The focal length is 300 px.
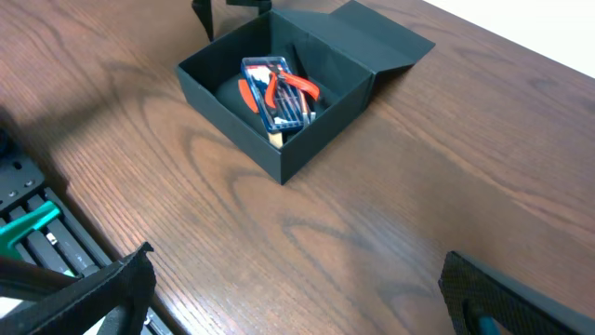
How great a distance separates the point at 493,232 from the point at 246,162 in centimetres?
33.1

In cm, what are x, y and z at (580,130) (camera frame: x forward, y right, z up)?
(47.4, 45.4, 5.6)

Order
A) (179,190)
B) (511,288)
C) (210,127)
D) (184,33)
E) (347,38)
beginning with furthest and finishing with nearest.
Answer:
1. (184,33)
2. (347,38)
3. (210,127)
4. (179,190)
5. (511,288)

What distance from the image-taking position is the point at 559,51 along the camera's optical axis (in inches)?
21.82

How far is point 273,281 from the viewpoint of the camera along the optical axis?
0.336m

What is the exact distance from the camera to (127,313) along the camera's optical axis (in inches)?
3.33

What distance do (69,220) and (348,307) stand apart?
0.330 m

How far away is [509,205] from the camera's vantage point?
400mm

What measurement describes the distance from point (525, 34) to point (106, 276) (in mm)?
751

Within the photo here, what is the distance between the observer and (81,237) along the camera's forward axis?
0.334 meters

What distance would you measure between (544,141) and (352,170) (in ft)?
1.016

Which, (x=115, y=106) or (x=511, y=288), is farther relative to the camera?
(x=115, y=106)

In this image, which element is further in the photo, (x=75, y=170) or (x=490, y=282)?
(x=75, y=170)

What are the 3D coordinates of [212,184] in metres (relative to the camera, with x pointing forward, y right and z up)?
(0.394, -0.107, -0.024)

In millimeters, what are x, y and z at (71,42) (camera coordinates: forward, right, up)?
(520, -390, 216)

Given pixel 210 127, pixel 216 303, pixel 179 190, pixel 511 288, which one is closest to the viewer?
pixel 511 288

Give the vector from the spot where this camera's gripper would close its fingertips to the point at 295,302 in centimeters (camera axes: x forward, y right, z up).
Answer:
(23.2, 0.1, -11.3)

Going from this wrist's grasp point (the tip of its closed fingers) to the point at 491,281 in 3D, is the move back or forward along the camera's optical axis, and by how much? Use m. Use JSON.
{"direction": "back", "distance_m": 0.021}

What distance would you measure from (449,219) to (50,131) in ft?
1.837

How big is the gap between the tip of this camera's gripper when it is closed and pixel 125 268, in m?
0.048

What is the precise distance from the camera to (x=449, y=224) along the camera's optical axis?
38.2cm

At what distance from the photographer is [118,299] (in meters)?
0.079

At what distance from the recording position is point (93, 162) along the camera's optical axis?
1.322 ft

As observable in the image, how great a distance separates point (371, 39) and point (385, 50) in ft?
0.144

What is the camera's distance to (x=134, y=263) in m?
0.085

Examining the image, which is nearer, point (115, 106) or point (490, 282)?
point (490, 282)

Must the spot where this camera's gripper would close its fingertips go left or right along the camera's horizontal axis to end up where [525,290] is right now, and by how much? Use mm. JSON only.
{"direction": "right", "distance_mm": 54}
